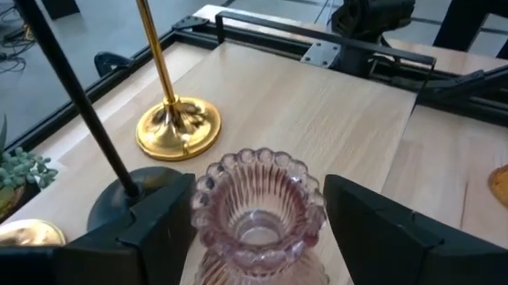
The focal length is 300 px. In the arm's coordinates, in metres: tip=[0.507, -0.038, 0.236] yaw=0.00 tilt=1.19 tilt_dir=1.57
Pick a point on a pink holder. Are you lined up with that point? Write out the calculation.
Pink holder: pixel (257, 214)
Spot straight below the gripper: (261, 186)
Gap right in the image: about -0.002 m
Gap up in the image: about -0.009 m
Image right, in the arm's axes = (cos(yaw), sin(yaw)) = (cos(0.00), sin(0.00)) = (1.000, 0.000)
Image up, in the arm's axes = (-sin(yaw), cos(yaw)) = (0.000, 1.000)
Move = gap right * image right + gap up * image up = -0.002 * (1.000, 0.000) + (-0.009) * (0.000, 1.000) = (-0.002, -0.009) m
Target = tip + move = (0.507, -0.038) + (-0.002, -0.009) = (0.505, -0.047) m
Distance to move = sqrt((-0.002)^2 + (-0.009)^2) = 0.009 m
Lined up (within 0.02 m)? 0.009 < 0.02, so yes
